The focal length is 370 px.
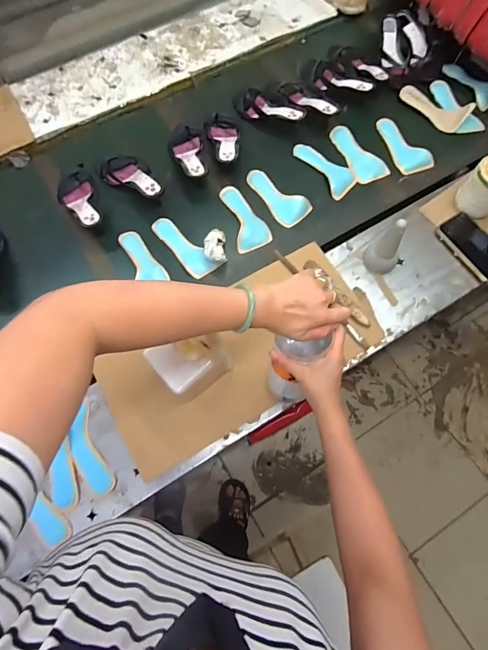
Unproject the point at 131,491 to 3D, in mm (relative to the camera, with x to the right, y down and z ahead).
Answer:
(-192, 284, 622)

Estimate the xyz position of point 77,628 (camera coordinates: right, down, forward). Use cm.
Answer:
(-8.7, 16.0, 19.2)

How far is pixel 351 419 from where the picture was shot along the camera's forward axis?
55.88 inches

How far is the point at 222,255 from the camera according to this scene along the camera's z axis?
757mm

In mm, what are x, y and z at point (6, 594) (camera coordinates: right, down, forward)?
(-119, 135, 183)

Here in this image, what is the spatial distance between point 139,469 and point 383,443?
1.061 m

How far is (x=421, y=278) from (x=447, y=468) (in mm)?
937

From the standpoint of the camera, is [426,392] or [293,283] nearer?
[293,283]

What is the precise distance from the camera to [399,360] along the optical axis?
4.967 ft

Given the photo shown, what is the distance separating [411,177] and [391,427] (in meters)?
0.934

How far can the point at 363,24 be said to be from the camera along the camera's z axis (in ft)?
3.435

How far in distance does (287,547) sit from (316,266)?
100.8 centimetres

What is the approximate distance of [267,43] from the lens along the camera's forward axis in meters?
1.023

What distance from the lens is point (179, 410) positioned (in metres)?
0.654

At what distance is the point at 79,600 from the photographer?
20.4 centimetres

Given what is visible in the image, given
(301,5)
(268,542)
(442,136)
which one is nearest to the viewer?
(442,136)

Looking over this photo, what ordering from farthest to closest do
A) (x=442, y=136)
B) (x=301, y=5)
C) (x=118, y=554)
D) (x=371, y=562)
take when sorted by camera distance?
1. (x=301, y=5)
2. (x=442, y=136)
3. (x=371, y=562)
4. (x=118, y=554)

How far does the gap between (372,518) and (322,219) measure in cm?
60.7

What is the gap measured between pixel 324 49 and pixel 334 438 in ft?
3.514

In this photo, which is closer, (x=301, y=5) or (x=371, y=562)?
(x=371, y=562)

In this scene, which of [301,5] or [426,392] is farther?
[426,392]

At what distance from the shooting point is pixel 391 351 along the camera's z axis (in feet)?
5.032

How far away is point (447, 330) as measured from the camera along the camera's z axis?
5.009 feet
